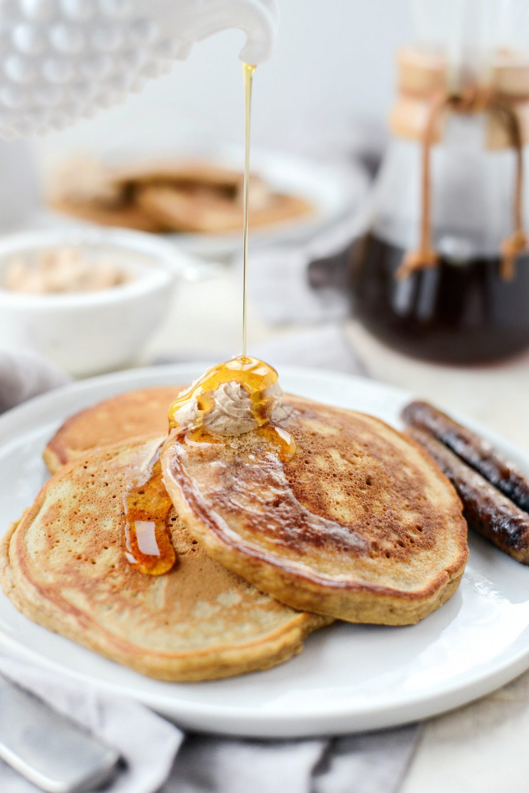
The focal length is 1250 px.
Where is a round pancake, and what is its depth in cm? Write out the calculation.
Position in the image: (325, 514)
Edges: (163, 465), (465, 560)
Apparent size = √((465 − 163)² + (560 − 465)²) = 317 px
True size ≈ 10.2 cm
Depth = focal length × true size / apparent size = 1250 × 10.2 / 317 = 40.2 cm
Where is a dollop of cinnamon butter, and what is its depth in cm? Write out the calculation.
Position in the image: (232, 410)
Edges: (173, 418), (281, 403)
Apparent size = √((281 − 173)² + (418 − 403)²) = 109 px
True size ≈ 3.7 cm
Depth = focal length × true size / apparent size = 1250 × 3.7 / 109 = 42.4 cm
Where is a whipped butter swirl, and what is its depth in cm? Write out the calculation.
Position in the image: (232, 401)
Edges: (169, 411), (281, 395)
Apparent size = √((281 − 169)² + (411 − 395)²) = 113 px
True size ≈ 3.8 cm
Depth = focal length × true size / apparent size = 1250 × 3.8 / 113 = 42.0 cm
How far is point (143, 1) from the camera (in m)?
0.39
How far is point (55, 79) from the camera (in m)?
0.39
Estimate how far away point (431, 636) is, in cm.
39.3
